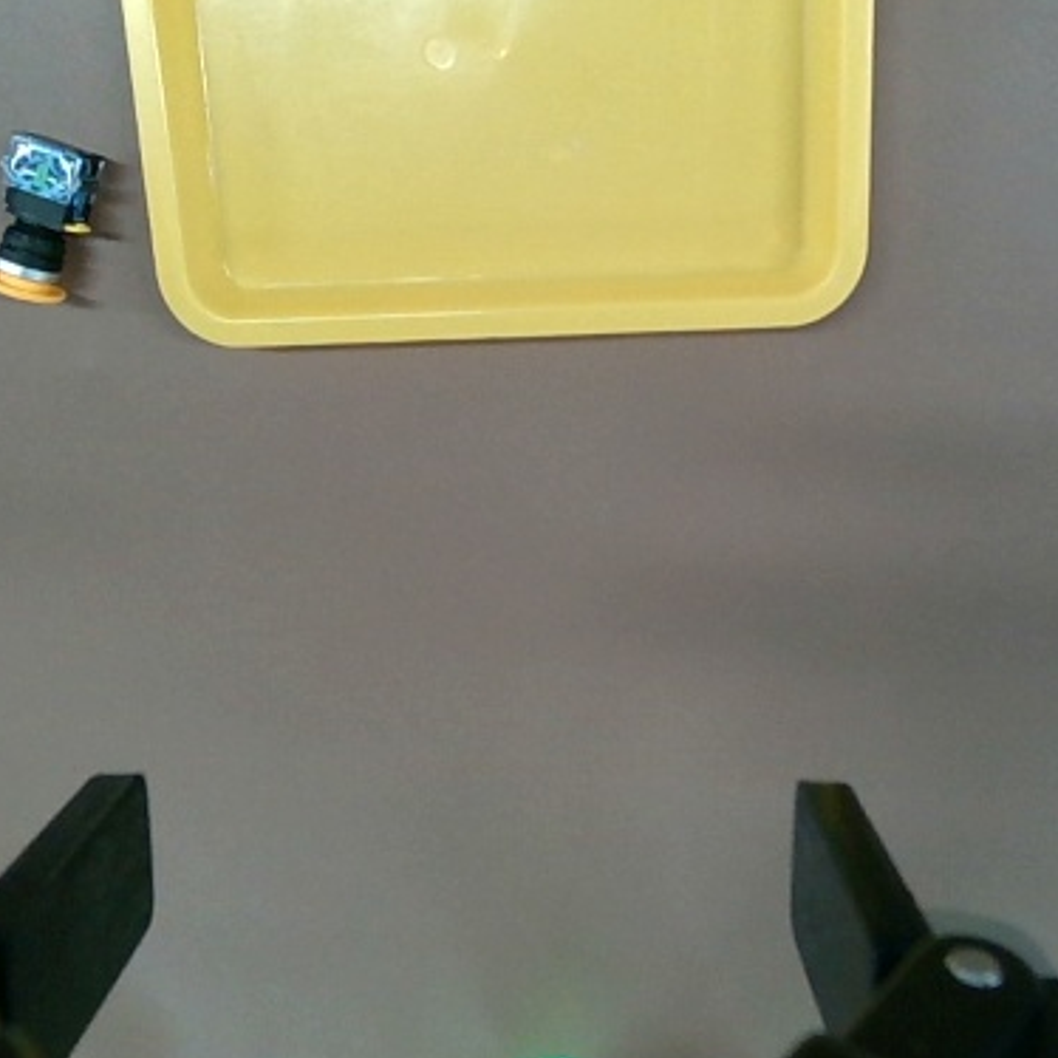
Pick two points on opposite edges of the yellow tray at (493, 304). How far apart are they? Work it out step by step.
Actual size ≈ 33.7 cm
Edges: (127, 42), (873, 17)
Size in pixels = sqrt((873 - 127)^2 + (42 - 17)^2) = 746 px
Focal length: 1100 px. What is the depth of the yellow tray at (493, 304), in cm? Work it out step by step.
Distance from the camera = focal length * actual size / size in pixels = 1100 * 33.7 / 746 = 49.7 cm
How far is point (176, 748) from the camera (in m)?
0.612
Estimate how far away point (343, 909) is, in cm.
63.4
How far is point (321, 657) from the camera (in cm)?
59.5
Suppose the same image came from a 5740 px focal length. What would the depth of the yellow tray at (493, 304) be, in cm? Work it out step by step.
Distance from the camera = focal length * actual size / size in pixels = 5740 * 33.7 / 746 = 259.3 cm
